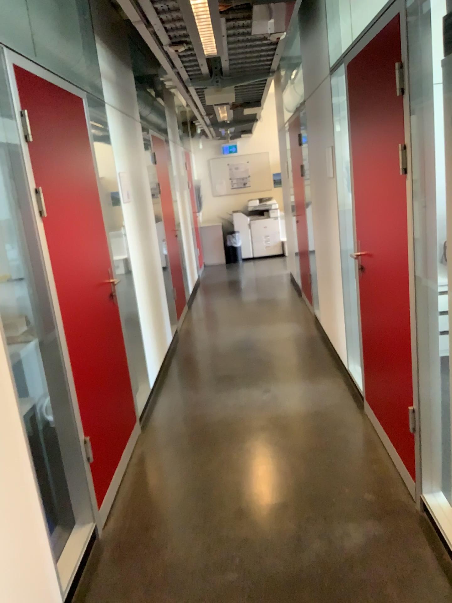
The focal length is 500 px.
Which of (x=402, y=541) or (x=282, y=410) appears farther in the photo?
(x=282, y=410)

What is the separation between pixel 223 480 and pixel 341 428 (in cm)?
83

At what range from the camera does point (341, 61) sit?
2.79 metres

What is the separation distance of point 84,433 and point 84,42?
2.62m

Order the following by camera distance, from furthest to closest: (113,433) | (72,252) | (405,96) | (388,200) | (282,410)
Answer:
(282,410) → (113,433) → (72,252) → (388,200) → (405,96)

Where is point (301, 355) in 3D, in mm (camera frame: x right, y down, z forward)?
(670, 533, 4430)

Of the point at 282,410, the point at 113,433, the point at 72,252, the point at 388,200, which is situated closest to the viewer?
the point at 388,200

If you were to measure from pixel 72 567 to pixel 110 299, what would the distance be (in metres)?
1.44

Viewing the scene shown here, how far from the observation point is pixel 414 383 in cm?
217

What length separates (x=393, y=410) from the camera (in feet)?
8.67

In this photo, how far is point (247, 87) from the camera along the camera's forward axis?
422 centimetres

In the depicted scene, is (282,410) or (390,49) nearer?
(390,49)

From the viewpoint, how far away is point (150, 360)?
411 centimetres

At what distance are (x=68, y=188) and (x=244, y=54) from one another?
156 centimetres

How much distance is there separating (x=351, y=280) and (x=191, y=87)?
1.88 m

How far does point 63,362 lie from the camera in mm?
2143

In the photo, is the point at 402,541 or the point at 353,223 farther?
the point at 353,223

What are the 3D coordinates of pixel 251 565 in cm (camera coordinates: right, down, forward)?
(11, 112, 210)

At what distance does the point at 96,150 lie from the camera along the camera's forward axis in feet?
10.3

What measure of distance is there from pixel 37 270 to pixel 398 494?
194cm

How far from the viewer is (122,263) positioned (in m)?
3.63

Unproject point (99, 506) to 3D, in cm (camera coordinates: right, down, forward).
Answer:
(-63, 106, 254)

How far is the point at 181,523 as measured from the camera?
2.41 meters
